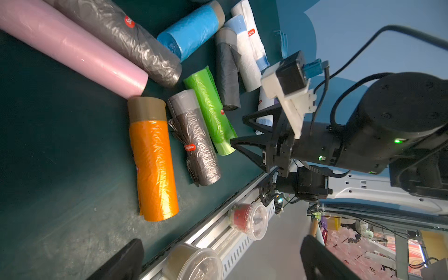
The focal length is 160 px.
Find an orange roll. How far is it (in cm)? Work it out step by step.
Position in the image: (148, 128)
Opposite edges: (144, 97), (160, 220)
Span in pixels = sqrt((160 - 144)^2 + (220 - 97)^2) = 124 px
Actual span ≈ 14.8 cm
Distance from the camera = focal length * actual span / span in pixels = 160 * 14.8 / 124 = 19.1 cm
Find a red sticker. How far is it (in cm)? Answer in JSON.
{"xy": [129, 22], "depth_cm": 18.0}
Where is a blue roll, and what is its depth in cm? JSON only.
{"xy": [187, 34], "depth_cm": 23.7}
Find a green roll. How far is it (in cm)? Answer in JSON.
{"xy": [199, 82], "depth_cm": 25.6}
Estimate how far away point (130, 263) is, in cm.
7.6
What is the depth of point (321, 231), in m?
0.795
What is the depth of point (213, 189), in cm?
32.1
